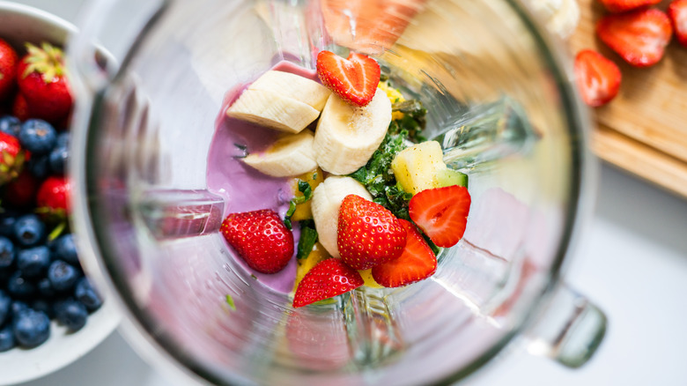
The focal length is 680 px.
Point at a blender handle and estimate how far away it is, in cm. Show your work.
Position in the image: (567, 328)
Opposite edges: (548, 356), (587, 300)
Size in the image = sqrt((587 - 548)**2 + (356 - 300)**2) = 68 px
Actual size ~ 2.3 cm
Distance = focal length * actual size / size in the image = 680 * 2.3 / 68 = 23.0 cm
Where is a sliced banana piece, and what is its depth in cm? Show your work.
Position in the image: (272, 110)
Opposite edges: (232, 104), (316, 118)
Size in the image = sqrt((316 - 232)**2 + (118 - 104)**2) = 85 px
Actual size ~ 3.3 cm
Distance = focal length * actual size / size in the image = 680 * 3.3 / 85 = 26.4 cm
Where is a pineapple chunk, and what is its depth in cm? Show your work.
Position in the image: (418, 167)
Opposite edges: (400, 183), (440, 146)
Size in the image = sqrt((440 - 400)**2 + (183 - 146)**2) = 54 px
Actual size ~ 2.1 cm
Distance = focal length * actual size / size in the image = 680 * 2.1 / 54 = 26.4 cm
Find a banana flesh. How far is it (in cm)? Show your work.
Position in the image: (350, 133)
Opposite edges: (320, 167), (386, 94)
Size in the image = sqrt((386 - 320)**2 + (167 - 94)**2) = 98 px
Actual size ~ 3.8 cm
Distance = focal length * actual size / size in the image = 680 * 3.8 / 98 = 26.4 cm
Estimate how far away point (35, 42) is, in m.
0.32
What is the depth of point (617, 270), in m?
0.40
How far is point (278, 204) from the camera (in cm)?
27.7
